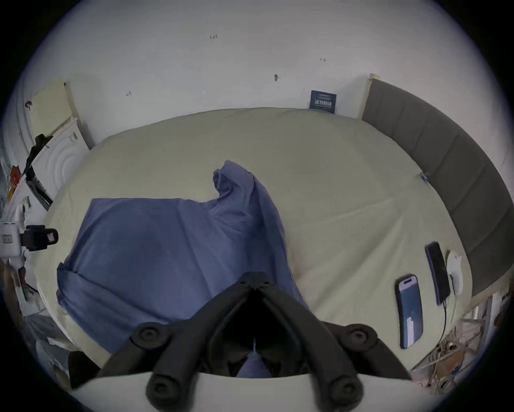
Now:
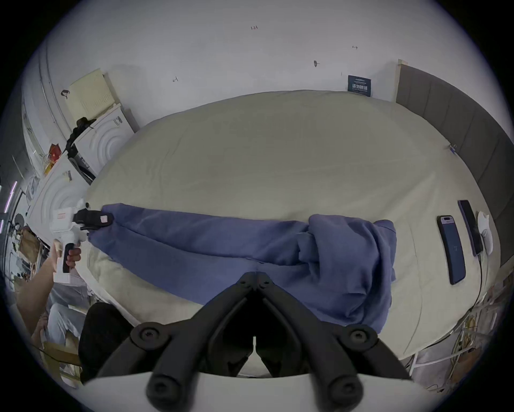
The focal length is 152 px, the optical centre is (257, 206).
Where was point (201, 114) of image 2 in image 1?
[148, 138]
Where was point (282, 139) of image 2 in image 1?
[214, 190]
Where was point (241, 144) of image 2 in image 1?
[170, 197]
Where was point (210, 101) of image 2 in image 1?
[164, 118]
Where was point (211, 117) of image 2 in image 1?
[155, 145]
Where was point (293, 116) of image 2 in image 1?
[236, 150]
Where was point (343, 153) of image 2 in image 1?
[285, 211]
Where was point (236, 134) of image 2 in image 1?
[169, 178]
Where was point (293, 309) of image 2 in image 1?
on the gripper
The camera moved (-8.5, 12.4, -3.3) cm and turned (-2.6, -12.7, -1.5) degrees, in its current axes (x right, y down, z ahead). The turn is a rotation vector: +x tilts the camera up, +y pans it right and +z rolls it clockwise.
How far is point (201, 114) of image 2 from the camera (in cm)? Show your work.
In image 1: (148, 138)
Lens distortion: too large to triangulate
Depth by eye ≈ 68.8 cm
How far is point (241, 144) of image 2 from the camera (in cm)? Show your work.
In image 1: (170, 197)
Lens distortion: too large to triangulate
Depth by eye ≈ 38.4 cm
